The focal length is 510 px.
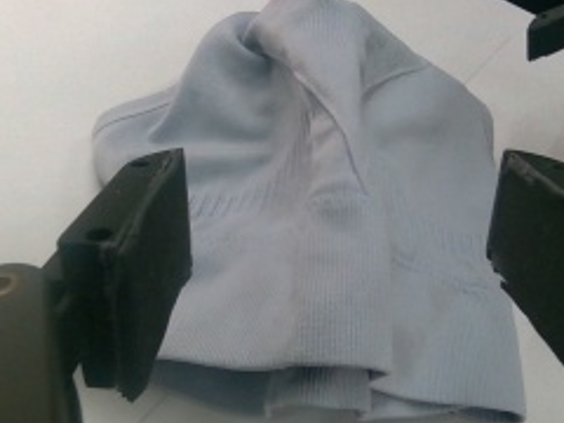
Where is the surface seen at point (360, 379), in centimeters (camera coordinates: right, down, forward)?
(2.7, 5.7, 16.8)

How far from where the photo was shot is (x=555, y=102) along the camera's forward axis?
38.4cm

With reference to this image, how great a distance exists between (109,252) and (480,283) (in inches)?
7.96

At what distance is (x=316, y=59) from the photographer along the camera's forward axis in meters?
0.217

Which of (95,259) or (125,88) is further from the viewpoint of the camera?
(125,88)

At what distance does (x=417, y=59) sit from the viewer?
277 mm

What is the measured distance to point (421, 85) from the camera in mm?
270

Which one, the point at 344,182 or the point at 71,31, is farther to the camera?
the point at 71,31

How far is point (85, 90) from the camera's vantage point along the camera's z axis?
31.6 cm

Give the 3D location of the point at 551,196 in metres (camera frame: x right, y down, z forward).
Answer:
(0.049, -0.003, 0.091)

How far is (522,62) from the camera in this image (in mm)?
412

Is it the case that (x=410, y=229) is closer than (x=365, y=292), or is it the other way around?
(x=365, y=292)

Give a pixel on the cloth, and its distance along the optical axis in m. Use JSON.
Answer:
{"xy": [337, 210], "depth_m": 0.170}

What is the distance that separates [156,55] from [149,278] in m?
0.289

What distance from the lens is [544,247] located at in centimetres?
9.3

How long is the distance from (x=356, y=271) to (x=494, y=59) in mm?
320

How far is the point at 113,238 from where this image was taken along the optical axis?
0.258ft
